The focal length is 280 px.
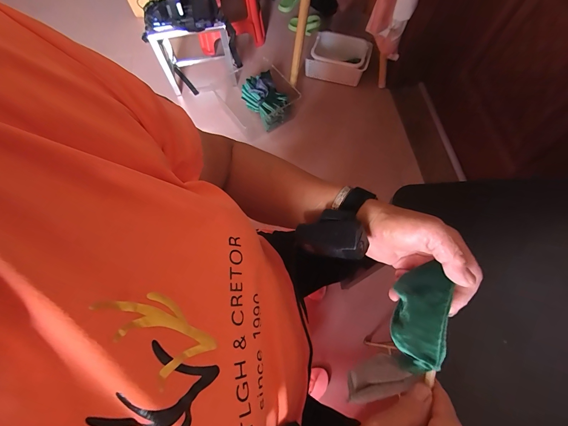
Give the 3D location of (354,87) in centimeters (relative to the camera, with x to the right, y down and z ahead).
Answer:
(36.3, -64.5, 143.8)

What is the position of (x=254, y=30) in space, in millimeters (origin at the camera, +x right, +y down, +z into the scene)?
(-151, -933, 1431)

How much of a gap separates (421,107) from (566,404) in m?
1.217

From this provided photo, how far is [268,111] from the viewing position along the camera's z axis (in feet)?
4.154

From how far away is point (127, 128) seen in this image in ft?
0.607

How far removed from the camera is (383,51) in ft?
4.344

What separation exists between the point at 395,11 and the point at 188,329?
1239 mm

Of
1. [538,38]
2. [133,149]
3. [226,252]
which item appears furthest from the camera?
[538,38]

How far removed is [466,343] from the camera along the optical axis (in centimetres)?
55.1

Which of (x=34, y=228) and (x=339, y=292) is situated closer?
(x=34, y=228)

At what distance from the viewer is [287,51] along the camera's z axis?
5.813 ft

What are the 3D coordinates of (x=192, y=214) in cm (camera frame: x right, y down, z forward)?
(-6.8, 0.1, 20.6)

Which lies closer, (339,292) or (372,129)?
(339,292)

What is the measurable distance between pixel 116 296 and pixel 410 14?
128.2 cm

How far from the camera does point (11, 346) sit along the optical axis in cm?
12.1

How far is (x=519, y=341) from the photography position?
0.494 metres

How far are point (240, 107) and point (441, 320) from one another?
138.3cm

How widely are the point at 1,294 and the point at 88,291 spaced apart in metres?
0.032

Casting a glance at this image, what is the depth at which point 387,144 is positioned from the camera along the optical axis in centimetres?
140.8

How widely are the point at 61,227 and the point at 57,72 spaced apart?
92mm

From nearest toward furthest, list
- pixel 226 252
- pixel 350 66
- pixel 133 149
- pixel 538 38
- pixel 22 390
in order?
pixel 22 390, pixel 133 149, pixel 226 252, pixel 538 38, pixel 350 66

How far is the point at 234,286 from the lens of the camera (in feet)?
0.710
